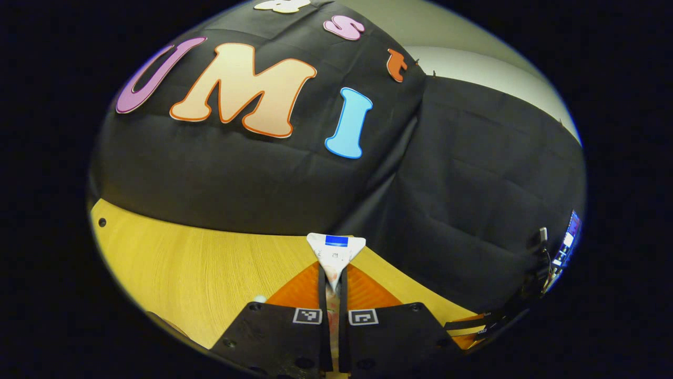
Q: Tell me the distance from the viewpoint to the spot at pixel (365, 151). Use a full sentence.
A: The spot at pixel (365, 151) sits 62.1 cm from the camera.
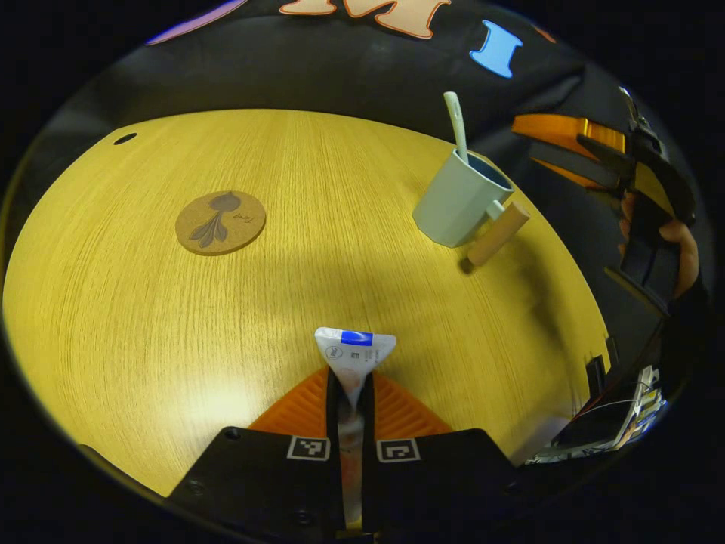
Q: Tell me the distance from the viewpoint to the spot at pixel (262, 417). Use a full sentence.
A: The spot at pixel (262, 417) sits 8.1 cm from the camera.
